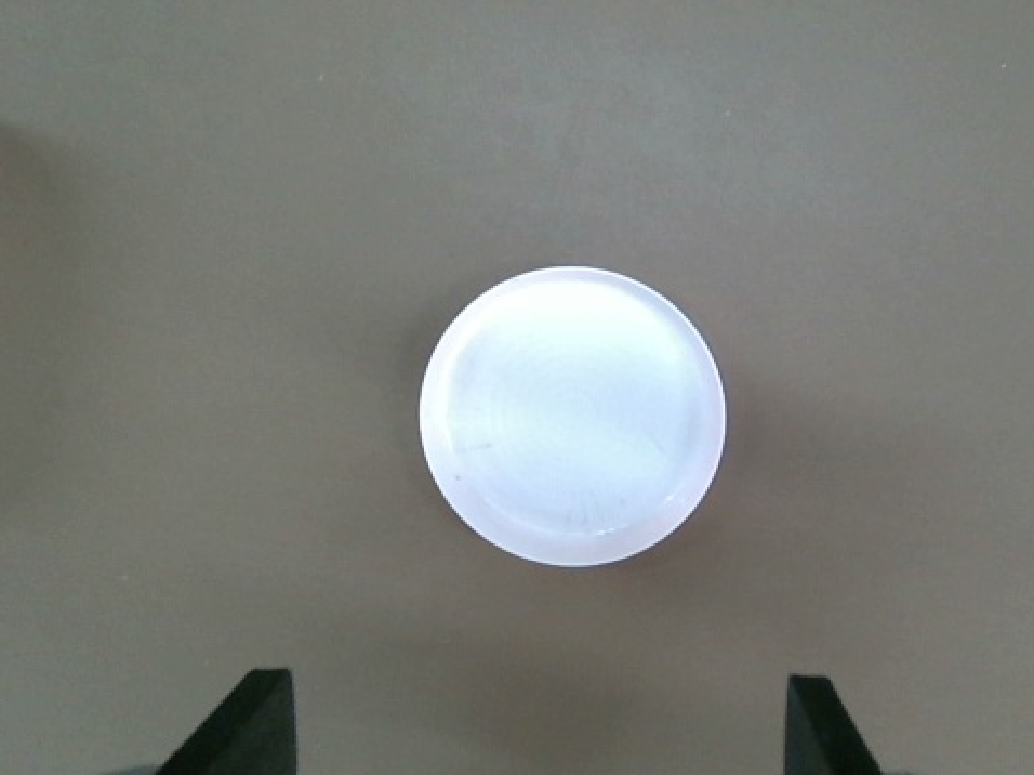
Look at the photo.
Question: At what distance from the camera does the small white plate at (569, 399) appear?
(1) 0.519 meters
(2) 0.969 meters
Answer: 1

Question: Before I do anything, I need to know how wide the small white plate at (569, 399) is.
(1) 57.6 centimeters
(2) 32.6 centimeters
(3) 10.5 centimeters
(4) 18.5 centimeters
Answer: 4

